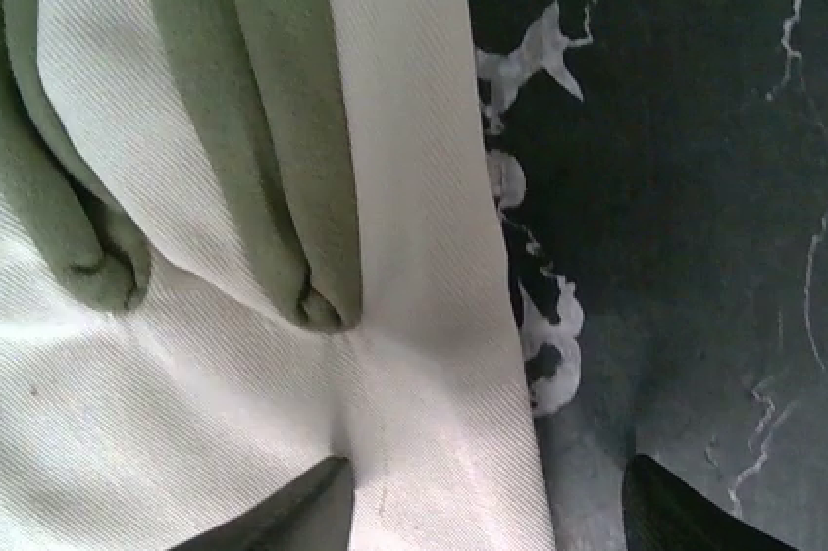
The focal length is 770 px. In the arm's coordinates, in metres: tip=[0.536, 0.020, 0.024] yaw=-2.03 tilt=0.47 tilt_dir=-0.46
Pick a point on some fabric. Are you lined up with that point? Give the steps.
Fabric: pixel (75, 438)
Going straight down, the gripper lands at: (488, 470)
Gap right in the picture ≈ -0.073 m
Gap up in the picture ≈ 0.012 m
Picture right, in the arm's axes = (cos(yaw), sin(yaw)) = (cos(-2.03), sin(-2.03)) = (-0.443, -0.896)
Picture up, in the arm's axes = (-sin(yaw), cos(yaw)) = (0.896, -0.443)
Move = gap right × picture right + gap up × picture up = -0.073 × (-0.443, -0.896) + 0.012 × (0.896, -0.443) = (0.043, 0.060) m
Target = tip + move = (0.536, 0.020) + (0.043, 0.060) = (0.579, 0.080) m
Distance to move = √(0.043² + 0.060²) = 0.074 m
Lined up (within 0.02 m)? 0.074 ≥ 0.02, so no
